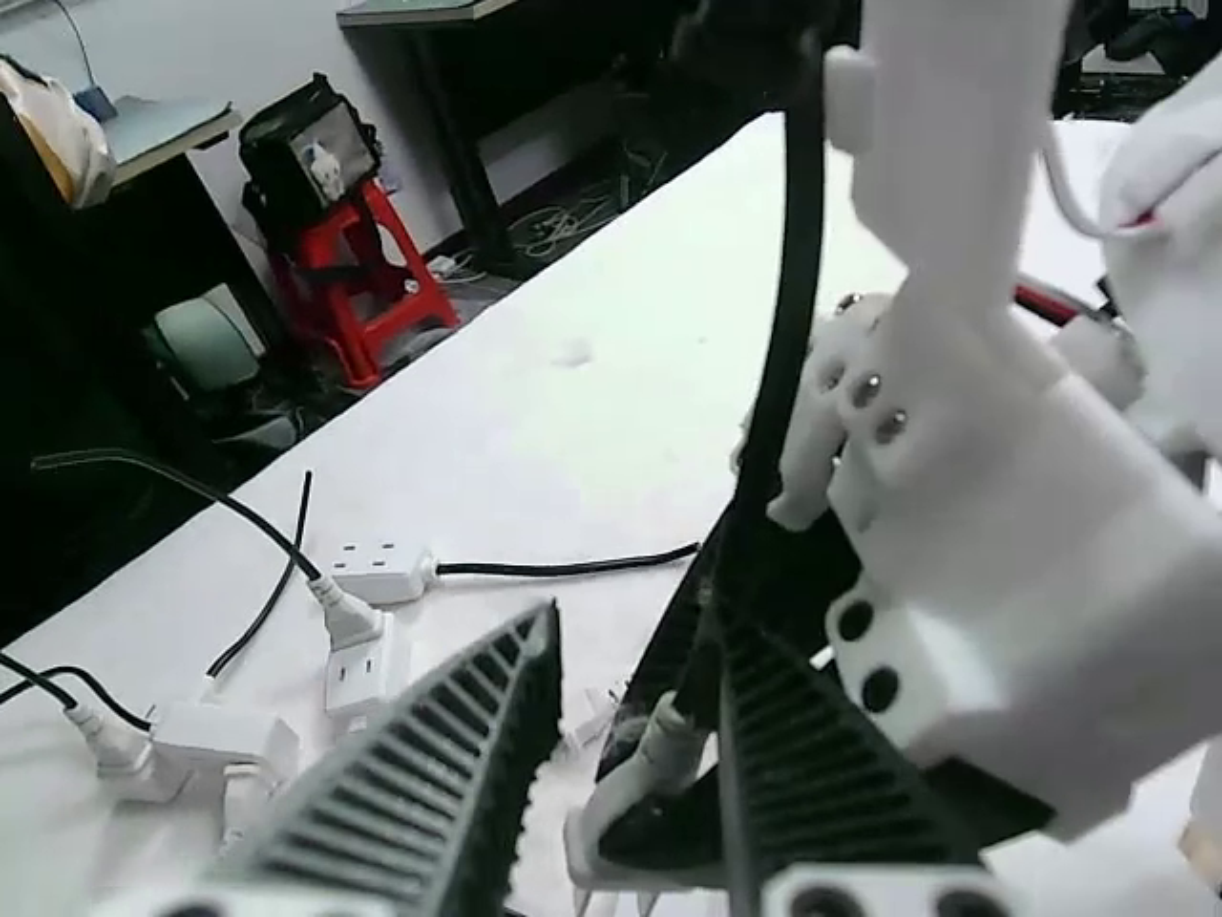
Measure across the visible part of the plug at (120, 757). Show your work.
Physical size ≈ 5.6 cm
Opposite edges: (65, 715), (173, 798)
Size in the image = √((173 − 65)² + (798 − 715)²) = 136 px
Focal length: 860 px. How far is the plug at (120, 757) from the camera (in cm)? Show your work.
Distance from the camera = focal length × physical size / size in the image = 860 × 5.6 / 136 = 35.4 cm
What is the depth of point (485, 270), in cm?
254.0
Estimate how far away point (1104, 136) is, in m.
0.61
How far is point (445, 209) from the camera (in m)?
2.45
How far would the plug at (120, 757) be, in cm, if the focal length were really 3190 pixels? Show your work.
Distance from the camera = focal length × physical size / size in the image = 3190 × 5.6 / 136 = 131.4 cm
